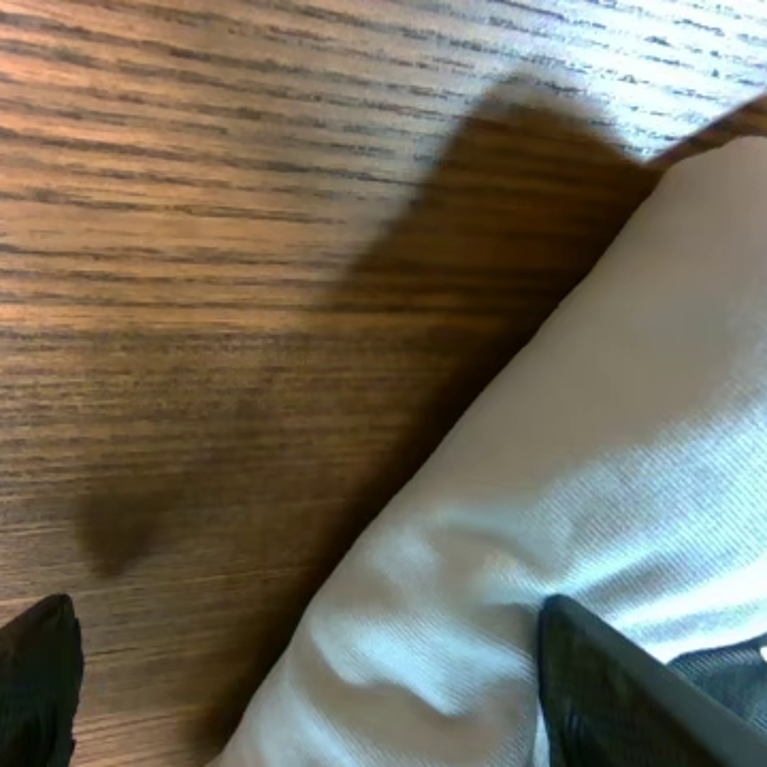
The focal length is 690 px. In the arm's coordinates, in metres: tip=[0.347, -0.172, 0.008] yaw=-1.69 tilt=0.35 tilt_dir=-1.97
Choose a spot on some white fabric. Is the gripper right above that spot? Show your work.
White fabric: at (731, 427)
Going straight down, the gripper lands at: (266, 526)
Error right in the picture ~ 0.051 m
Error up in the picture ~ 0.030 m
Picture right, in the arm's axes = (cos(yaw), sin(yaw)) = (cos(-1.69), sin(-1.69)) = (-0.119, -0.993)
Picture up, in the arm's axes = (-sin(yaw), cos(yaw)) = (0.993, -0.119)
Move = error right * picture right + error up * picture up = 0.051 * (-0.119, -0.993) + 0.030 * (0.993, -0.119) = (0.024, -0.054) m
New position = tip + move = (0.347, -0.172) + (0.024, -0.054) = (0.371, -0.226) m
Distance to move = sqrt(0.024**2 + (-0.054)**2) = 0.059 m
Lined up (within 0.02 m)? 0.059 >= 0.02, so no
